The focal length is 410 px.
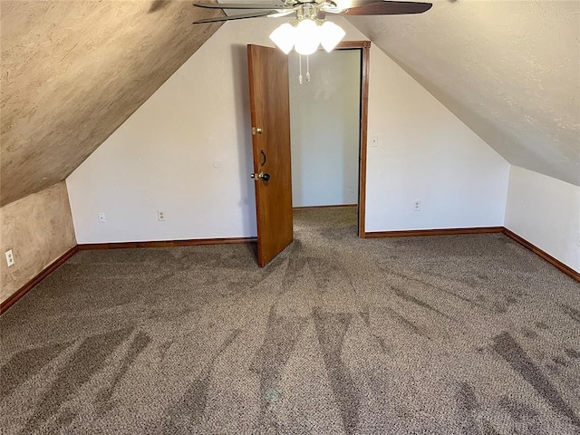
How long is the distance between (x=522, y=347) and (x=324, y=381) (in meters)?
1.21

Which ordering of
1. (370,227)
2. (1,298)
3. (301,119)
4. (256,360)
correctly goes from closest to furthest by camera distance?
(256,360)
(1,298)
(370,227)
(301,119)

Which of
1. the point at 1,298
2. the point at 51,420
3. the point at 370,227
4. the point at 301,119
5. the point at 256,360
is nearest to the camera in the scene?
the point at 51,420

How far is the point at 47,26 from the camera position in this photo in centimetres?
159

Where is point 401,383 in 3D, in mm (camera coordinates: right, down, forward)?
(580, 869, 2150)

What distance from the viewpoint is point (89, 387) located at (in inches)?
85.3

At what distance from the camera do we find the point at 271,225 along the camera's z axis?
3.73 metres

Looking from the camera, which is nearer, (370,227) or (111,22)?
(111,22)

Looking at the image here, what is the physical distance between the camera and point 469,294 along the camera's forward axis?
10.0ft

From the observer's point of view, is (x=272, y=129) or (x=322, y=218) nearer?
(x=272, y=129)

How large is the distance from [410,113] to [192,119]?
2114 mm

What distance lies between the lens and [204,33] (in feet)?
11.2

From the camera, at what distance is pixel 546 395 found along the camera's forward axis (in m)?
2.04

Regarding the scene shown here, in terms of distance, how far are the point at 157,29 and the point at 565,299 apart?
3.32m

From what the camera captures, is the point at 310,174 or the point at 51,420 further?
the point at 310,174

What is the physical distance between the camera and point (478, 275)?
3381 millimetres

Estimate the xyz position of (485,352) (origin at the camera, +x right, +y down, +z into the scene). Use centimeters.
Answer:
(114, 78, 239)

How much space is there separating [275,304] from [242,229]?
141 cm

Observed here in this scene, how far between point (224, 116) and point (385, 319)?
2.38 metres

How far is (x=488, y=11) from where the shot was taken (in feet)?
6.28

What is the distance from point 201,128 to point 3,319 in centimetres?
222

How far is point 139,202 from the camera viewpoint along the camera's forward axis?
4.11 metres

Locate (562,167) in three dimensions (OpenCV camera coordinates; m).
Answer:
(2.06, -0.38, 3.11)
